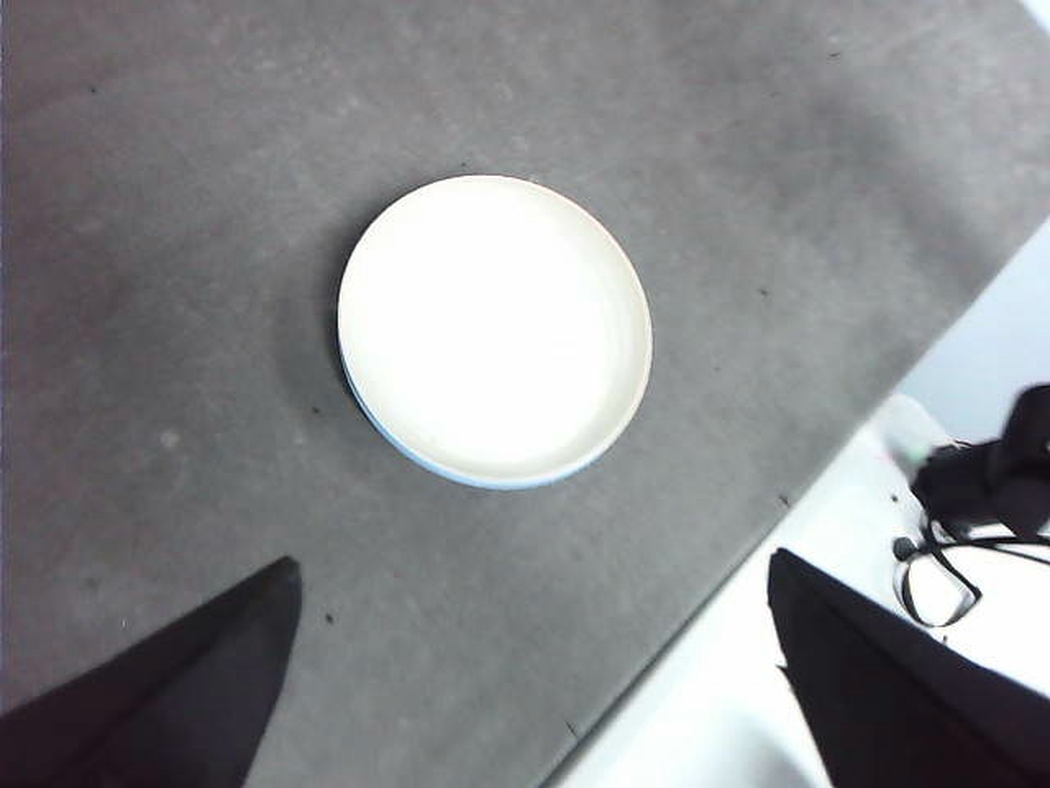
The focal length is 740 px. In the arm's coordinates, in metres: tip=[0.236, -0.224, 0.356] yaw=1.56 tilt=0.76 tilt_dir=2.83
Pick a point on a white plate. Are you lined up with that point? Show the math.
White plate: at (497, 332)
Going straight down, the gripper lands at: (383, 645)
Gap right in the image ≈ 0.061 m
Gap up in the image ≈ 0.196 m
Image right, in the arm's axes = (cos(yaw), sin(yaw)) = (cos(1.56), sin(1.56)) = (0.011, 1.000)
Image up, in the arm's axes = (-sin(yaw), cos(yaw)) = (-1.000, 0.011)
Move = gap right × image right + gap up × image up = 0.061 × (0.011, 1.000) + 0.196 × (-1.000, 0.011) = (-0.195, 0.063) m
Goal = tip + move = (0.236, -0.224) + (-0.195, 0.063) = (0.041, -0.161) m
Distance to move = √((-0.195)² + 0.063²) = 0.205 m
Lined up (within 0.02 m)? 0.205 ≥ 0.02, so no
